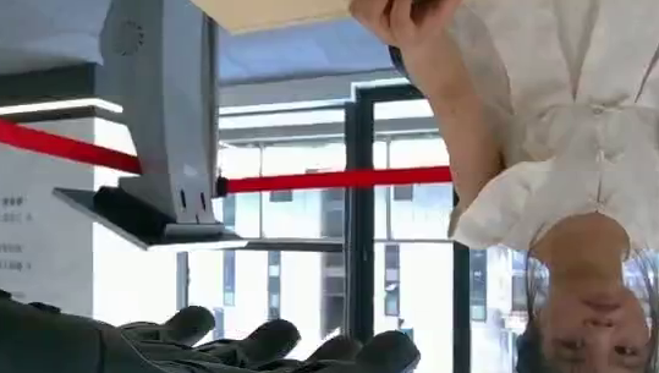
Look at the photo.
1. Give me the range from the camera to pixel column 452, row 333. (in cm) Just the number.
352
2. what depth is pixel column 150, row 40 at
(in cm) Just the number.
126
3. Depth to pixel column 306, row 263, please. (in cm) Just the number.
390
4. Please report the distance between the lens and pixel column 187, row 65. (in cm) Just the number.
137
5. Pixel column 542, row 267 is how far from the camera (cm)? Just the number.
88
